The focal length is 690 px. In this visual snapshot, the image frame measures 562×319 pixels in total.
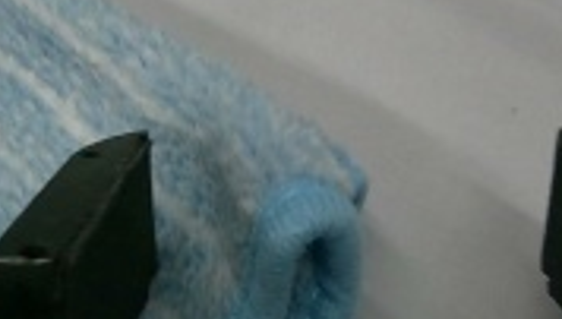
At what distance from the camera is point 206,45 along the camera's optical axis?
15.4cm

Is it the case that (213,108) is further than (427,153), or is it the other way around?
(427,153)

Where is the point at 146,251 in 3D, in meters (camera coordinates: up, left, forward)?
(-0.011, 0.017, 0.087)

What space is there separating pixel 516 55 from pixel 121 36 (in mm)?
77

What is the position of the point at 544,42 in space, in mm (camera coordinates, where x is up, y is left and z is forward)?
(24, -53, 136)

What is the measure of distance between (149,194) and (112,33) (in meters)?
0.048

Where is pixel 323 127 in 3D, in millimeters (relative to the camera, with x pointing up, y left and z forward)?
(6, -9, 138)

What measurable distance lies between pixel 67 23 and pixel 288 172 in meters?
0.060

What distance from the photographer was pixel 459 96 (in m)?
0.134

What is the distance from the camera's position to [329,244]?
8.9 cm

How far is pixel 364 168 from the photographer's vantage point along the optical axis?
13.2 centimetres

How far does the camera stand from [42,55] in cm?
13.1

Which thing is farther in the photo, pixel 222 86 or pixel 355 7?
pixel 355 7

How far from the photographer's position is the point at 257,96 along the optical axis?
10.8 centimetres

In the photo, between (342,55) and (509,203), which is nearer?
(509,203)

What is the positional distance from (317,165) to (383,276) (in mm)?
34

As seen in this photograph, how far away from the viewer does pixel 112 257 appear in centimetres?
7.4

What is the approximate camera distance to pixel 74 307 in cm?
6.5

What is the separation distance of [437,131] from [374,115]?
13 mm

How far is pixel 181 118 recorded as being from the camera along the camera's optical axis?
110 mm

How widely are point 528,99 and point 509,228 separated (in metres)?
0.027
